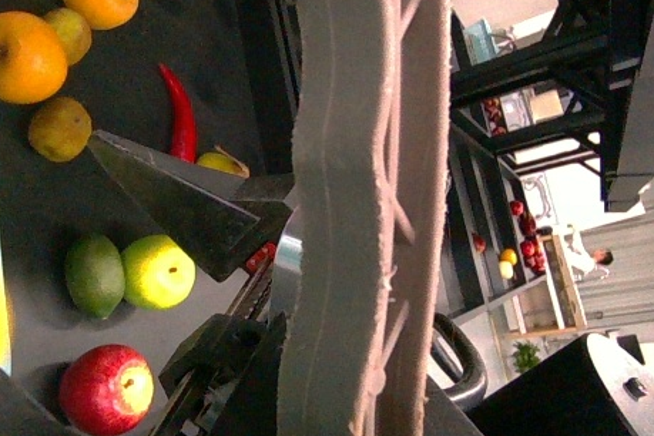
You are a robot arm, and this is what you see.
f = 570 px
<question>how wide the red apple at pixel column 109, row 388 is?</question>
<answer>~8.0cm</answer>
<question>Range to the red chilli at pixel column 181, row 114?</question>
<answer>~74.9cm</answer>
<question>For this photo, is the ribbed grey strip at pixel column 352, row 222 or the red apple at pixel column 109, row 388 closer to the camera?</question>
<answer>the ribbed grey strip</answer>
